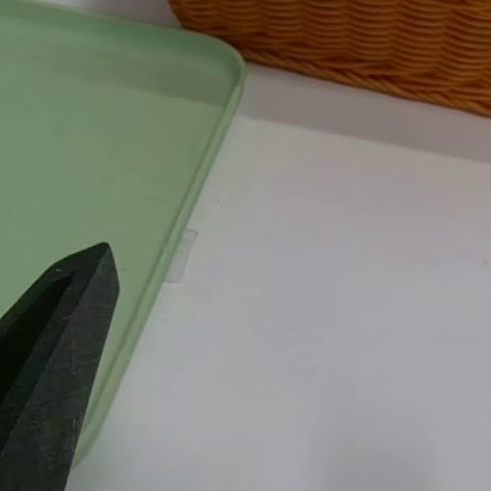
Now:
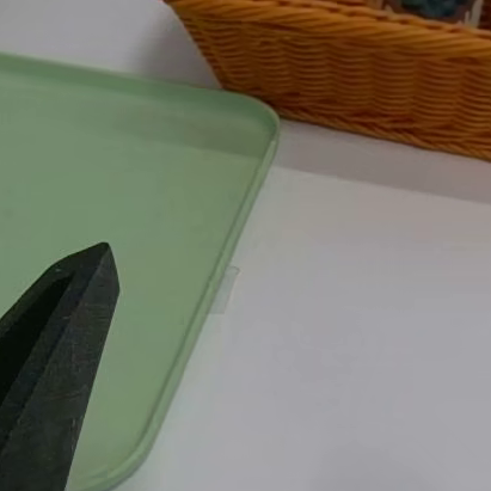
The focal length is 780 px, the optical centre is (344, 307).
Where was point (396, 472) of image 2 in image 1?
[372, 463]
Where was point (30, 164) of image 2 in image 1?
out of view
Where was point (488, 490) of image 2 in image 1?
[473, 483]
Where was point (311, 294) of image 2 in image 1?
[278, 260]
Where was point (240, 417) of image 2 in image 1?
[198, 401]
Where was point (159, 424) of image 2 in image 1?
[106, 410]
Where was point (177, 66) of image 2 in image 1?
[130, 0]
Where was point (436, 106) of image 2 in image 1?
[418, 52]
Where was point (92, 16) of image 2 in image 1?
out of view
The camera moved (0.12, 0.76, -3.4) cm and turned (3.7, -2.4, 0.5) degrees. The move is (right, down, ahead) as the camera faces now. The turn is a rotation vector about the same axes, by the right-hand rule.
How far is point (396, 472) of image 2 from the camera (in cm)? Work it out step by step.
In image 1: (372, 463)
Lens distortion: small
Corrected for the turn = (372, 463) rotated by (-3.7, 2.4, -0.5) degrees = (407, 516)
Disparity in y = 516 - 472 = 44 px
Pixels from centre = 516 - 307 = 209 px
Depth = (focal length * move down - pixels from centre * move ahead) / disparity = (780 * 0.76 - 209 * (-3.4)) / 44 = (592.8 - (-710.6)) / 44 = 1303.4 / 44 = 29.6 cm
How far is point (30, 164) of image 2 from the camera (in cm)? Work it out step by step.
In image 1: out of view, so can't triangulate
Depth by eye ~ 40.6 cm
